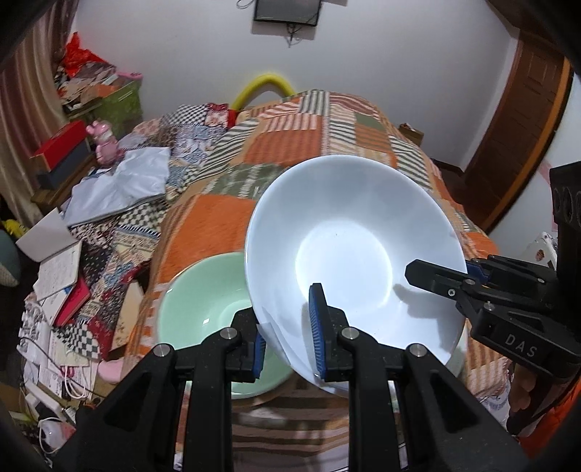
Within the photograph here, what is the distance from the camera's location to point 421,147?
175.8 centimetres

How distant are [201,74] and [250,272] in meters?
1.69

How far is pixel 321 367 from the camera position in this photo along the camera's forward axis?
0.224ft

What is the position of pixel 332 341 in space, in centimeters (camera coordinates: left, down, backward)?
(-1.5, 4.0, -7.5)

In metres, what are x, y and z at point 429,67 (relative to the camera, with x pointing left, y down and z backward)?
(-1.099, -1.323, -1.128)

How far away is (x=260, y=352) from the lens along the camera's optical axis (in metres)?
0.08

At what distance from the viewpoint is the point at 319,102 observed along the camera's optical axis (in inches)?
26.10

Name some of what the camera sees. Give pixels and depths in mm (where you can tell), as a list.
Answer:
- quilt (287,145): 495 mm
- green bowl (203,298)

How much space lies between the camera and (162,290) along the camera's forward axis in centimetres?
23.7

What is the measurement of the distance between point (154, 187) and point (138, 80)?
1.33 meters

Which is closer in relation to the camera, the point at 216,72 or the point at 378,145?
the point at 378,145

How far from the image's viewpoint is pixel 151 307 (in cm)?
22.3

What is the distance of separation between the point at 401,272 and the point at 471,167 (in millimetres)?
2555

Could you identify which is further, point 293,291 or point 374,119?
point 374,119

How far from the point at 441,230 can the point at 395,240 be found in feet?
0.12

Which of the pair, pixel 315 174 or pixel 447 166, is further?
pixel 447 166

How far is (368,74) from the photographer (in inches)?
49.36

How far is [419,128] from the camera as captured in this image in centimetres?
159.7
